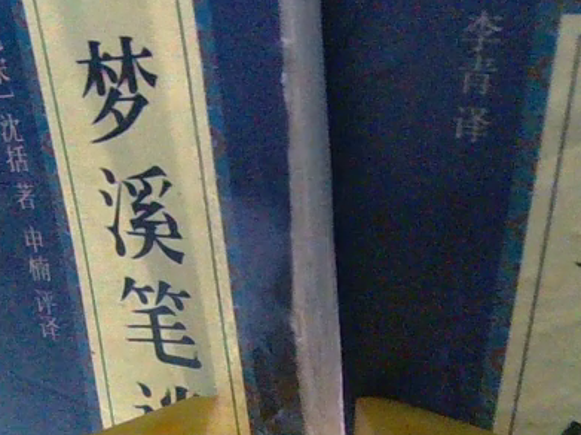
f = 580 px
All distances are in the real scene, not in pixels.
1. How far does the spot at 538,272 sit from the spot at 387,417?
28 mm
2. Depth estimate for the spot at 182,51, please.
74 mm
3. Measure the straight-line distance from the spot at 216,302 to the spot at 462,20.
50 mm
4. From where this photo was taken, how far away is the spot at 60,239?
91 mm
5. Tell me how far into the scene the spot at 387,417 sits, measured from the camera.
81 mm
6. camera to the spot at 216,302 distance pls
84 mm
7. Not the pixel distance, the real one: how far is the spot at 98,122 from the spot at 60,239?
21 mm
